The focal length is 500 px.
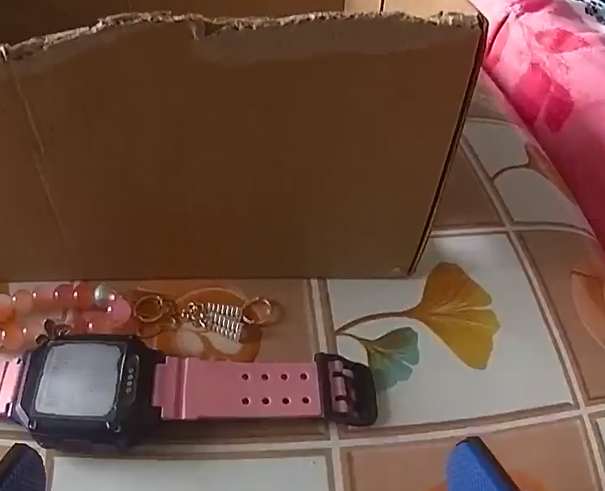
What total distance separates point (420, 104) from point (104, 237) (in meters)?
0.116

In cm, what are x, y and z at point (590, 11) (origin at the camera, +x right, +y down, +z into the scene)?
(33.4, -27.6, 45.0)

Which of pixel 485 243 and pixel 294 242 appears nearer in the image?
pixel 294 242

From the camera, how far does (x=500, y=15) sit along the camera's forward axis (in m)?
0.401

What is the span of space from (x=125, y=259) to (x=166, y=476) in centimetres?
8.2

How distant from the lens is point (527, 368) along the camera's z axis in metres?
0.169

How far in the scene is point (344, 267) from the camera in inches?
7.47

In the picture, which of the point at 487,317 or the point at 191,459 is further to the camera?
the point at 487,317

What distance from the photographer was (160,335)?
0.560 feet

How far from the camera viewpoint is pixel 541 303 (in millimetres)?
190

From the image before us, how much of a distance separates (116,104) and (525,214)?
19.2cm

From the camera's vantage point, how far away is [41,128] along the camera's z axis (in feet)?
0.427

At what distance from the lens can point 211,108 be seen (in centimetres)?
13.4

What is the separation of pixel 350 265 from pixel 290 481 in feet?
0.278

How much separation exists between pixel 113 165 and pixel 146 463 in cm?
9.4

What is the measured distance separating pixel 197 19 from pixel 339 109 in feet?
0.156

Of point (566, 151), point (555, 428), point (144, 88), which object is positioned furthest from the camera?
point (566, 151)

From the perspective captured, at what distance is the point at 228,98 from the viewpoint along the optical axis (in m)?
0.133

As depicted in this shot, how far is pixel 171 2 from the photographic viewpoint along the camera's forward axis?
300 mm

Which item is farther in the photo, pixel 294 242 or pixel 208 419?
pixel 294 242

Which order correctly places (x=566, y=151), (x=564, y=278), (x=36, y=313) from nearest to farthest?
(x=36, y=313), (x=564, y=278), (x=566, y=151)

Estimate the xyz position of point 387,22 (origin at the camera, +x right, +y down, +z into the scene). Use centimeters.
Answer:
(2.3, -5.9, 12.0)

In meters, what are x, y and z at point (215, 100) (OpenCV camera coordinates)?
(-0.023, -0.041, 0.132)
